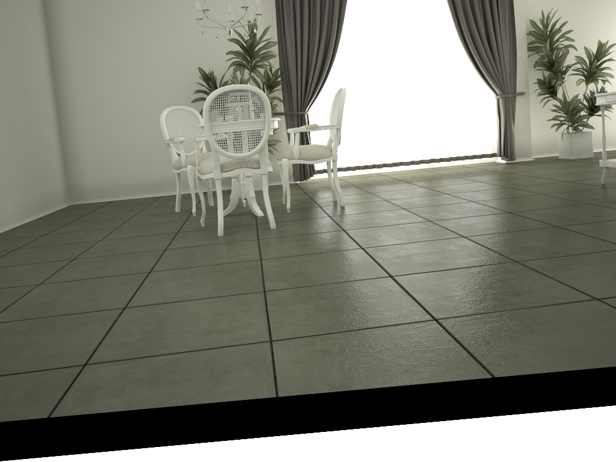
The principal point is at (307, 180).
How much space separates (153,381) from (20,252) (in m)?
2.77

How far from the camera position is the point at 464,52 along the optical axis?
7.35m

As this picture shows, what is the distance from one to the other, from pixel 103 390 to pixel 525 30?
24.4ft

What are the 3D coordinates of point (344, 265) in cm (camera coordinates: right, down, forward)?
(19, 44, 273)

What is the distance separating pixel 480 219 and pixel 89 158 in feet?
17.2

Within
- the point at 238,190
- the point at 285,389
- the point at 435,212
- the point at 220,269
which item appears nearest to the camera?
the point at 285,389

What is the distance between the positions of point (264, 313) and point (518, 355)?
96cm

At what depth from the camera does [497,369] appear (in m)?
1.48

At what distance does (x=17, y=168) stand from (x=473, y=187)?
4632 mm

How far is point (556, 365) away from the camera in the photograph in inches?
58.0

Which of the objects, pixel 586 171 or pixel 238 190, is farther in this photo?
pixel 586 171

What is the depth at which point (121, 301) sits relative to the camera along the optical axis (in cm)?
244

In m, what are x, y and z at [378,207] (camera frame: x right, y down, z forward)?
(0.60, 0.23, 4.53)

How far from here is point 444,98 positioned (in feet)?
24.0

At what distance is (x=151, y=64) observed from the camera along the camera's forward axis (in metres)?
6.91

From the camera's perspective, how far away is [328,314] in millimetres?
2025

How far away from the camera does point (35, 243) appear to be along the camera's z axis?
164 inches

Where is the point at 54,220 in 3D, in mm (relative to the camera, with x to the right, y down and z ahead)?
(-2621, 410, 5491)

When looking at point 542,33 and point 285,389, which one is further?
point 542,33

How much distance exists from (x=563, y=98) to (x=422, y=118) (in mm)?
1874

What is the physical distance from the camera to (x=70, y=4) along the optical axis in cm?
673

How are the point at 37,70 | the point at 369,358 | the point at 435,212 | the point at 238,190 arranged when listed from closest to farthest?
the point at 369,358
the point at 435,212
the point at 238,190
the point at 37,70
